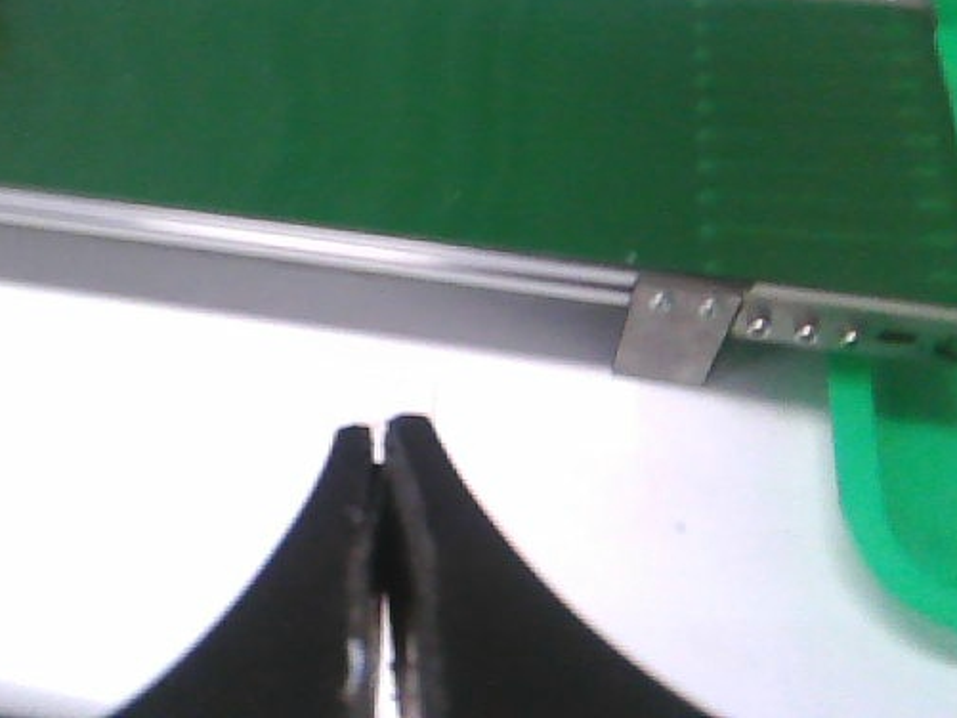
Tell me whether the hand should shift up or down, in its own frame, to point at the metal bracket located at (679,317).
Down
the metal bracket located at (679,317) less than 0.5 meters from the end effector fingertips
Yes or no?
Yes
